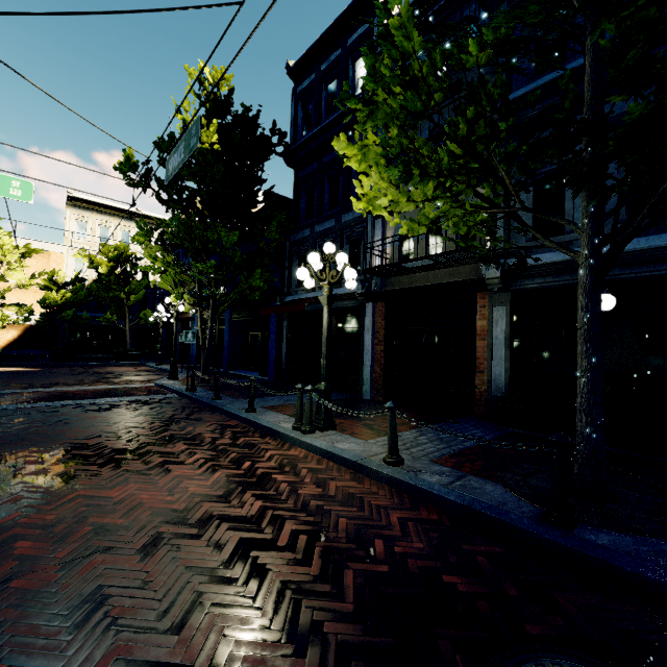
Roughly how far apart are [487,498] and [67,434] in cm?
701

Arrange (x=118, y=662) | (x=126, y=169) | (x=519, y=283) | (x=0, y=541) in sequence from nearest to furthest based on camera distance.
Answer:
1. (x=118, y=662)
2. (x=0, y=541)
3. (x=519, y=283)
4. (x=126, y=169)

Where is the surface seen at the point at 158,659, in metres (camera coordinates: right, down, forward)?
(-0.97, 1.81, 1.86)

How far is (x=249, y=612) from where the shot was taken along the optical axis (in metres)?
2.20

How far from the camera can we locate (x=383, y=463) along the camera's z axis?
4715 mm

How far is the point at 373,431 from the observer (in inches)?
257

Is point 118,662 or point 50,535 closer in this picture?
point 118,662

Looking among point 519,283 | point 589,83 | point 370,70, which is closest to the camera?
point 370,70

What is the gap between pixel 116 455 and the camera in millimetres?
5055

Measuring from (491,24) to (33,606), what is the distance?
31.8 ft

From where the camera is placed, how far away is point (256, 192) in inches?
539

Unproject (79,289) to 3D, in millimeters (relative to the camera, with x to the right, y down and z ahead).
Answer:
(-16217, -2831, 21312)

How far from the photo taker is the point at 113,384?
1308cm

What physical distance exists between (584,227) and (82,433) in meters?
8.56

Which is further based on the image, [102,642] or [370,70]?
[370,70]

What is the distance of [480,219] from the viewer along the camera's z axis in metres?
5.29

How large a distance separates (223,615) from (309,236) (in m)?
13.1

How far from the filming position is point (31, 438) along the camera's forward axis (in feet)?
19.0

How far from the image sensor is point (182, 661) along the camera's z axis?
1.85m

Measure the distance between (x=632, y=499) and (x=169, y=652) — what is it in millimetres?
4696

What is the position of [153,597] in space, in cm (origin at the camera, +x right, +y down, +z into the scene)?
(-124, 182, 230)

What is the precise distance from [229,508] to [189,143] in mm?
5105
